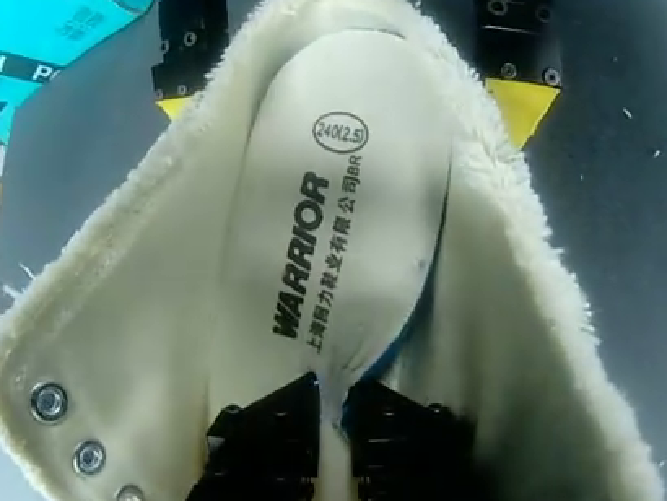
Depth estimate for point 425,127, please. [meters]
About 0.091 m from the camera.
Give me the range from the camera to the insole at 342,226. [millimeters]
I'd say 101 mm.
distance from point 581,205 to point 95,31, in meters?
Approximately 0.304 m.
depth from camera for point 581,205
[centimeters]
Close to 9.0 cm.
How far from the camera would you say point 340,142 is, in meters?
0.099 m from the camera.
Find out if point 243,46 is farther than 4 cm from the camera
Yes.
